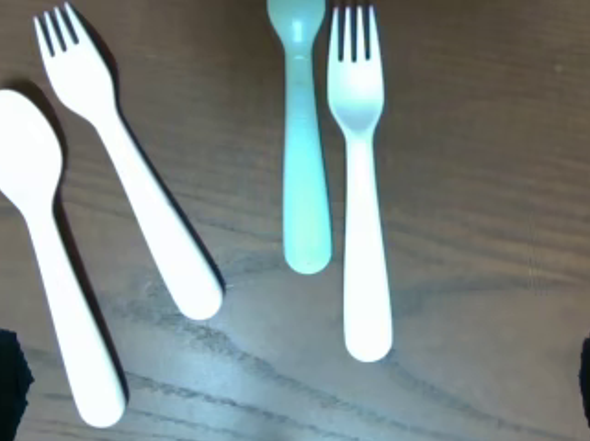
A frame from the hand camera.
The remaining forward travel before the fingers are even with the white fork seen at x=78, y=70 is 18.7 centimetres.
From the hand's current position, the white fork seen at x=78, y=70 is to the left.
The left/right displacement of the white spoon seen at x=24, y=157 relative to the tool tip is 12.4 centimetres left.
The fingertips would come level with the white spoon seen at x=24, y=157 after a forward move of 17.1 centimetres.
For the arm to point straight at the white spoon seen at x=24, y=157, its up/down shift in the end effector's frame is 4.9 centimetres down.
